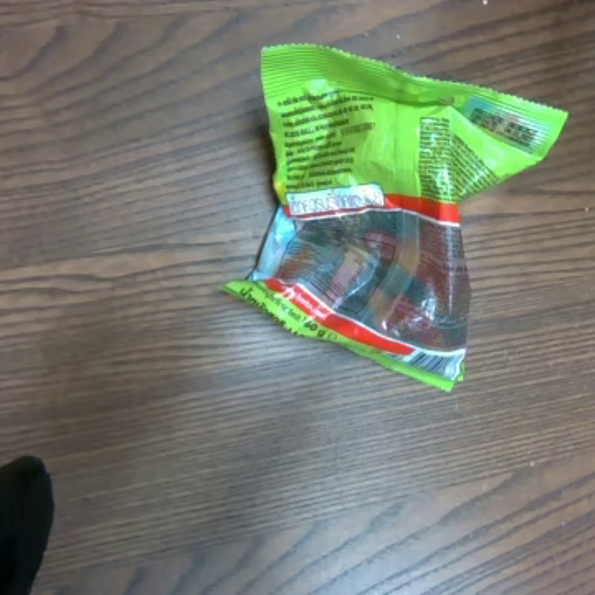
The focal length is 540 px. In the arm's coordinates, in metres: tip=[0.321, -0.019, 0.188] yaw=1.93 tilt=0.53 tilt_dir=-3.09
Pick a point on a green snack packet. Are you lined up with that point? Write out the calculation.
Green snack packet: pixel (395, 141)
Where the gripper would land: (259, 380)
Offset right in the picture ≈ 0.057 m
Offset up in the picture ≈ 0.114 m
Picture right, in the arm's axes = (cos(yaw), sin(yaw)) = (cos(1.93), sin(1.93)) = (-0.352, 0.936)
Picture up, in the arm's axes = (-sin(yaw), cos(yaw)) = (-0.936, -0.352)
Move = offset right · picture right + offset up · picture up = 0.057 · (-0.352, 0.936) + 0.114 · (-0.936, -0.352) = (-0.127, 0.013) m
New position = tip + move = (0.321, -0.019) + (-0.127, 0.013) = (0.194, -0.006) m
Distance to move = √((-0.127)² + 0.013²) = 0.128 m
Lined up (within 0.02 m)? 0.128 ≥ 0.02, so no
